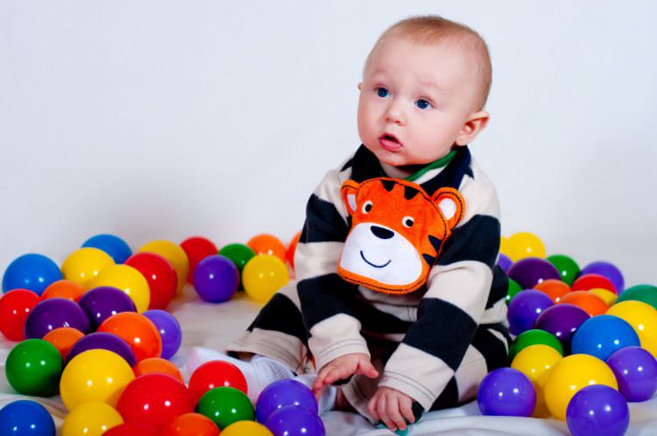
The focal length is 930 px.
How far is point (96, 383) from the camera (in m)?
1.834
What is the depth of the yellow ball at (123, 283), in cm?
243.9
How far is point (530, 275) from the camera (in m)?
2.766
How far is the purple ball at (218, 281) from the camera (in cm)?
274.6
